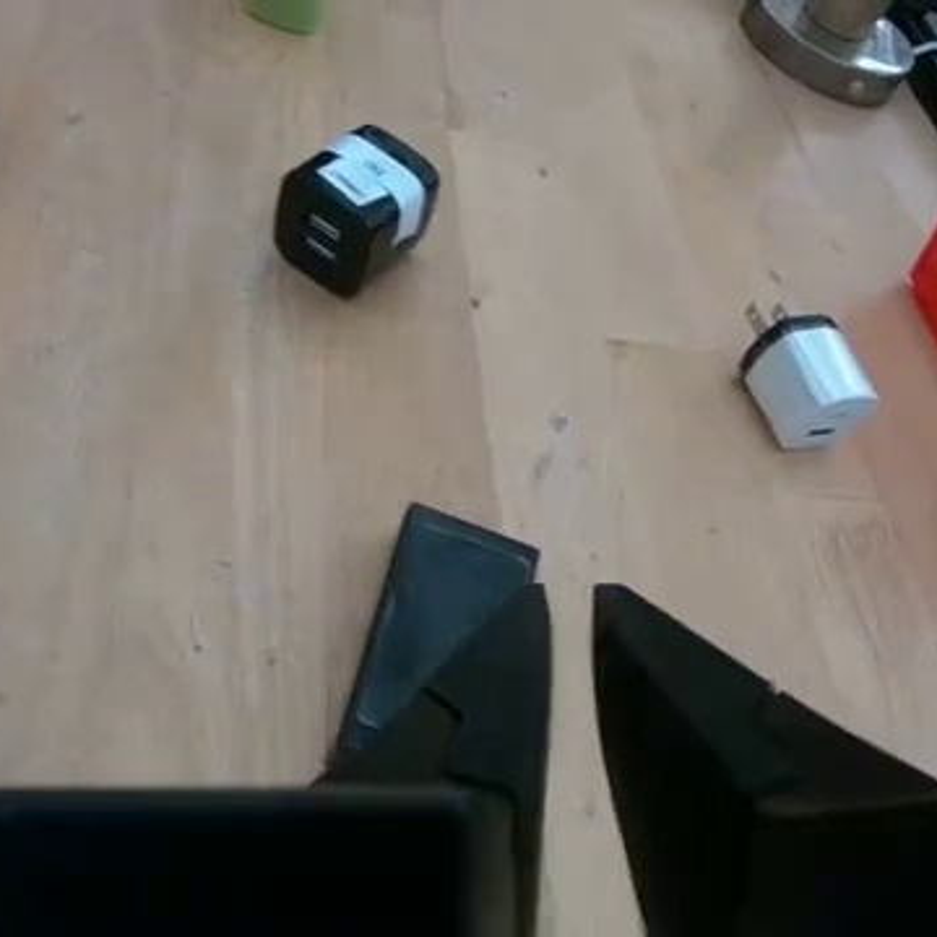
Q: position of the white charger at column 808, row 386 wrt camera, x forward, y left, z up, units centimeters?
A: (26.5, -10.2, 2.7)
